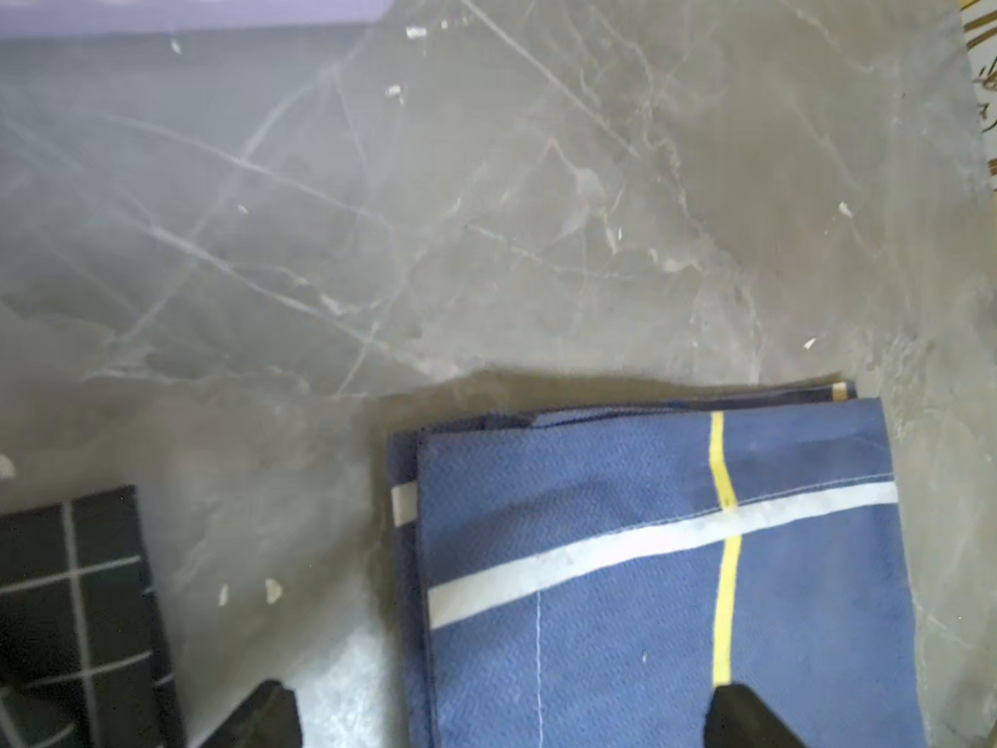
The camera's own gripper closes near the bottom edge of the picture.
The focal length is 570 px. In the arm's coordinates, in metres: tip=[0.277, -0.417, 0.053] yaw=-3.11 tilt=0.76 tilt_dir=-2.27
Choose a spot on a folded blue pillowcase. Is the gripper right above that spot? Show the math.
Folded blue pillowcase: pixel (643, 586)
Spot straight below the gripper: (400, 643)
Error right in the picture ≈ 0.072 m
Error up in the picture ≈ 0.003 m
Picture right, in the arm's axes = (cos(yaw), sin(yaw)) = (cos(-3.11), sin(-3.11)) = (-1.000, -0.032)
Picture up, in the arm's axes = (-sin(yaw), cos(yaw)) = (0.032, -1.000)
Move = error right × picture right + error up × picture up = 0.072 × (-1.000, -0.032) + 0.003 × (0.032, -1.000) = (-0.072, -0.005) m
Target = tip + move = (0.277, -0.417) + (-0.072, -0.005) = (0.205, -0.422) m
Distance to move = √((-0.072)² + (-0.005)²) = 0.072 m
Lined up (within 0.02 m)? 0.072 ≥ 0.02, so no
